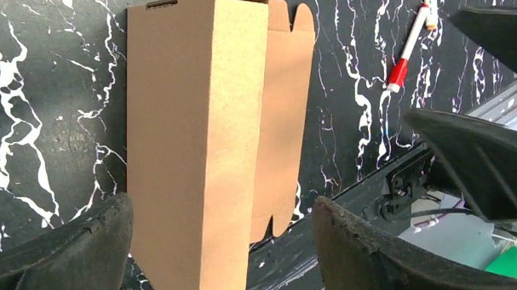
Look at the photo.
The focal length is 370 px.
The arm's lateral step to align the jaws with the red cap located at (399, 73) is 21.2 cm to the right.
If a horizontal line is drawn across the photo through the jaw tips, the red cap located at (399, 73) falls above it.
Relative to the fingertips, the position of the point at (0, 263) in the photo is lower.
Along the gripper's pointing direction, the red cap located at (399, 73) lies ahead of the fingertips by 27.4 cm.
